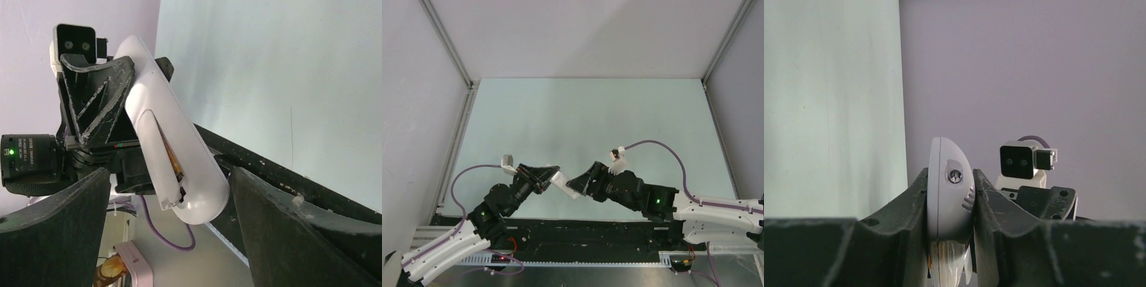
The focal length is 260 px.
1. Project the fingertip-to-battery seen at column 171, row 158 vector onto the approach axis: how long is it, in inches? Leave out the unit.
0.3
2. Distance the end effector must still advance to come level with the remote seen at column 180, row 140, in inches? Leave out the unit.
0.5
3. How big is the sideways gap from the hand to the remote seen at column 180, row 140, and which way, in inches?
right 0.2
